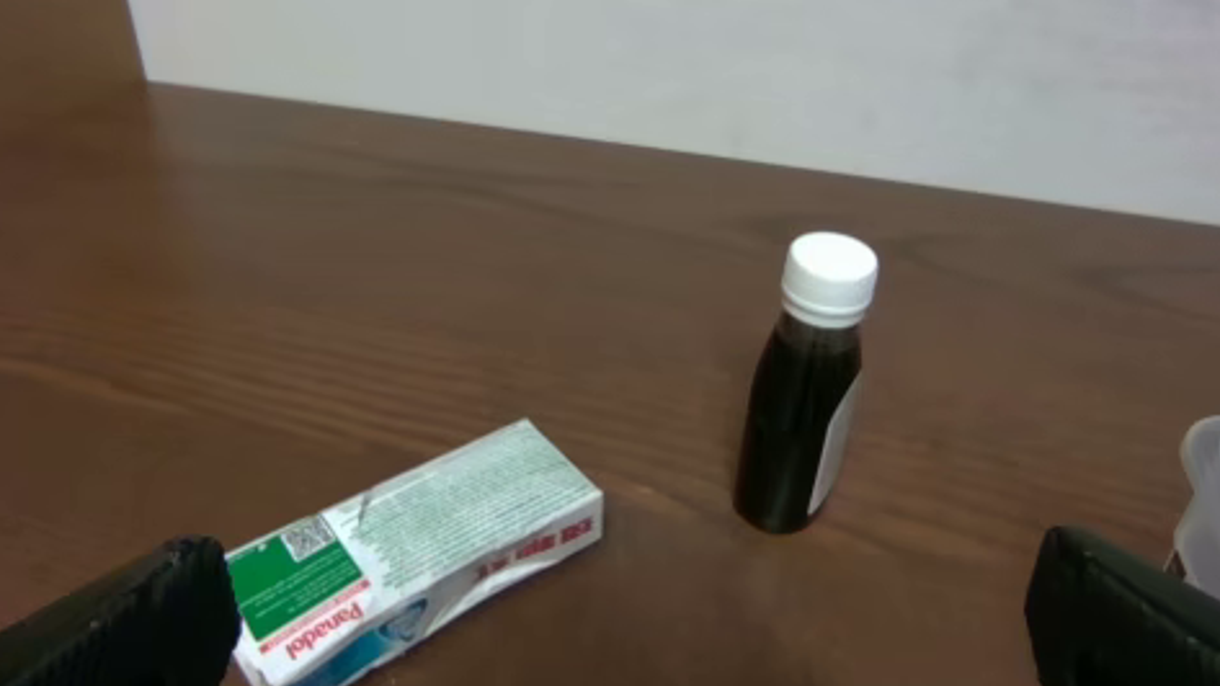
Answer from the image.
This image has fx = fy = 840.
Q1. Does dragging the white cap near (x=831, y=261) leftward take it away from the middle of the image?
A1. No.

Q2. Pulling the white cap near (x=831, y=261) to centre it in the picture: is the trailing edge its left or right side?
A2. Right.

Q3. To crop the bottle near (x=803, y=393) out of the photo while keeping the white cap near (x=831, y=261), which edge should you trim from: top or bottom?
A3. Bottom.

